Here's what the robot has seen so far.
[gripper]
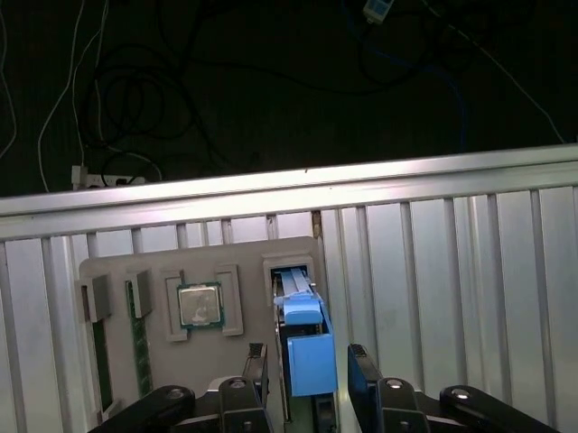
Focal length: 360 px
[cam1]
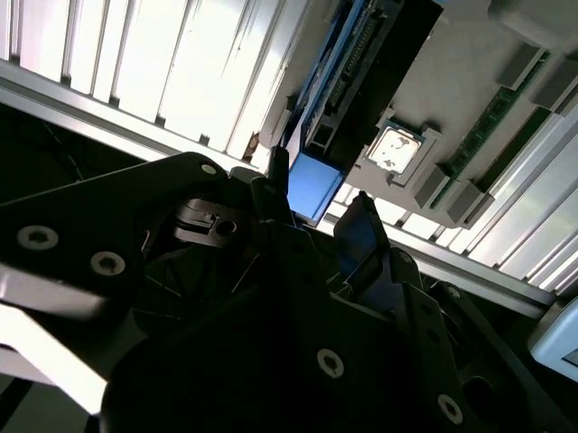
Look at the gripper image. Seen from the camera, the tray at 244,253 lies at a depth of 309 mm.
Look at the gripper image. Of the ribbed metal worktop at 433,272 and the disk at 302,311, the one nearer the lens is the disk.
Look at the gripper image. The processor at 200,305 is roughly 35 mm across.
